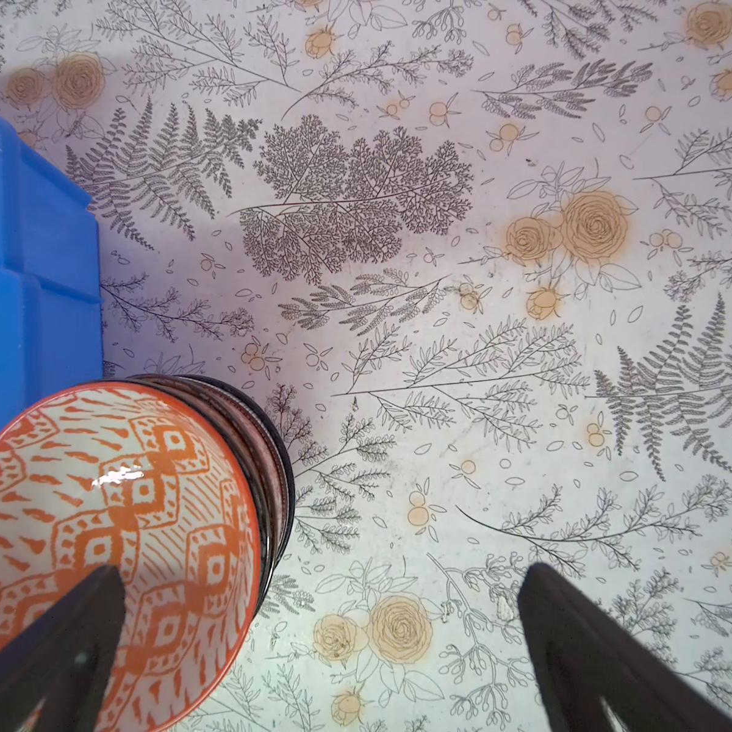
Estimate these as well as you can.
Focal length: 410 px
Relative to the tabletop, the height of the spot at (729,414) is 0.0 centimetres.
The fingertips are 17.2 centimetres off the tabletop.
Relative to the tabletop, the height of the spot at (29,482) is 10.4 centimetres.
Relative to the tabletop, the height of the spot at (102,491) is 8.0 centimetres.
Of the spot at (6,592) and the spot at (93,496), the spot at (93,496) is lower.
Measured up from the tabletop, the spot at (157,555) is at 7.6 centimetres.
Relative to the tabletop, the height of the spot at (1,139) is 9.7 centimetres.
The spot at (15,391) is 9.7 centimetres above the tabletop.
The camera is 26.9 centimetres above the tabletop.
